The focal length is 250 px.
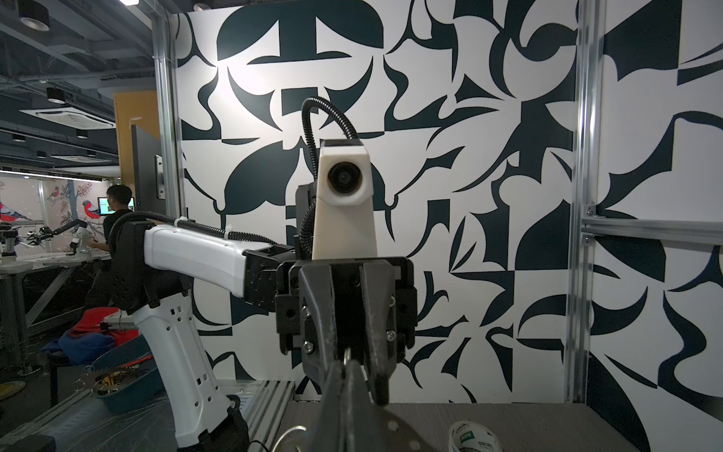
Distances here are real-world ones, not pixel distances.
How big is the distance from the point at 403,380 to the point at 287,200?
1.823 feet

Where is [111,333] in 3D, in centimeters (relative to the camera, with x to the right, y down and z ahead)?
(-104.5, 43.8, 113.2)

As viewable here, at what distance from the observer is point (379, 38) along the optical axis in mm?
626

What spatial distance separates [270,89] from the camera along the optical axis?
25.65 inches

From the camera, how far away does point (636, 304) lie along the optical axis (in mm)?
514

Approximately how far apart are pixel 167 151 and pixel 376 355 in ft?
2.532

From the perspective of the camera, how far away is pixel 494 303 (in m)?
0.660

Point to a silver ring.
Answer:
(347, 354)

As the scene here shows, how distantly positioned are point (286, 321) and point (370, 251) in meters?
0.077

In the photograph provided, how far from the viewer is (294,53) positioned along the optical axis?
25.24 inches

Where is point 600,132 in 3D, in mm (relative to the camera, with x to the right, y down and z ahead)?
(586, -208, 580)

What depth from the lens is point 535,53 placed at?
0.608 m

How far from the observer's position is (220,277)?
32.3 centimetres

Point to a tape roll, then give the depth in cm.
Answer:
[475,437], 49.0 cm

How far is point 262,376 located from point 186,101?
2.410ft

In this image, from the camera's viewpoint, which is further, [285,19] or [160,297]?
[285,19]

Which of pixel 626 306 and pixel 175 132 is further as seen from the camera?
pixel 175 132

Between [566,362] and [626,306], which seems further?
[566,362]

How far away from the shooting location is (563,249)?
637 millimetres
